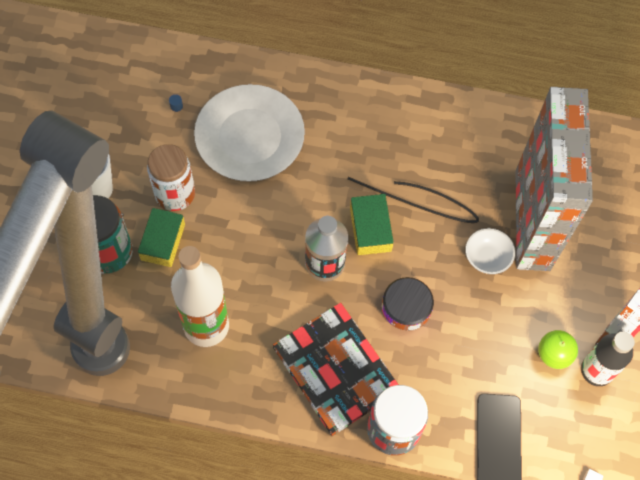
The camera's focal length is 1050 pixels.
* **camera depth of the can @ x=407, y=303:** 173 centimeters.
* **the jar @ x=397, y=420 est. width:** 8 centimeters.
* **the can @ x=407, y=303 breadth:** 8 centimeters.
